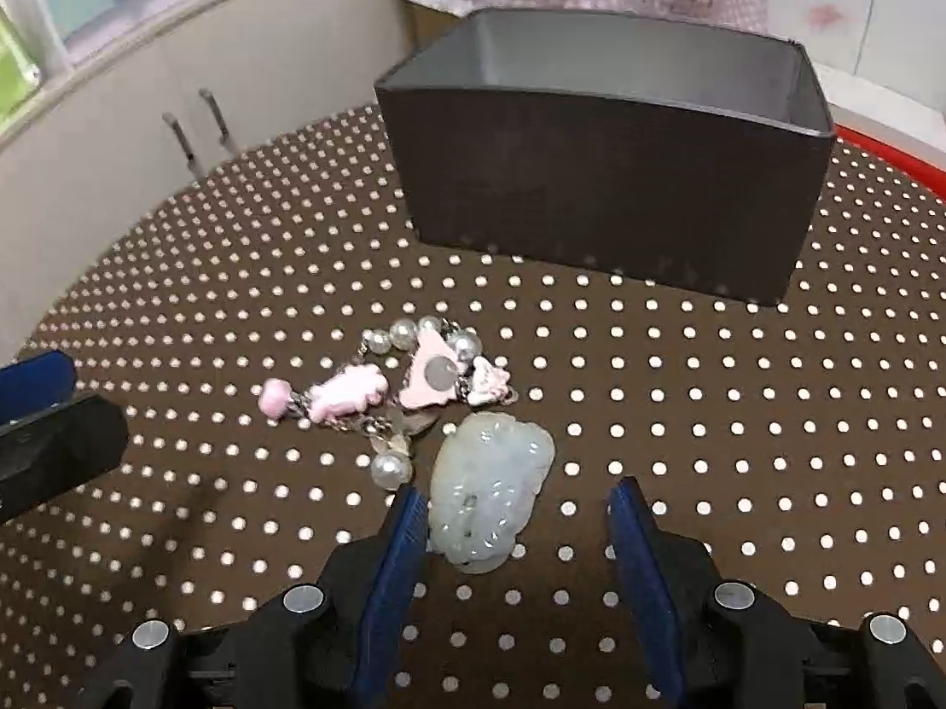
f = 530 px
[request] Where, left or right, would the red box at pixel (935, 180) be in a left-right mirrored copy of the picture?
[reply] left
[request] If the pale green jade pendant and the dark metal box at pixel (608, 198) were moved into a crowded drawer, which would need the larger clear patch, the dark metal box at pixel (608, 198) or the pale green jade pendant?
[reply] the dark metal box
[request] False or true: the pale green jade pendant is not larger than the dark metal box at pixel (608, 198) in real life?
[reply] true
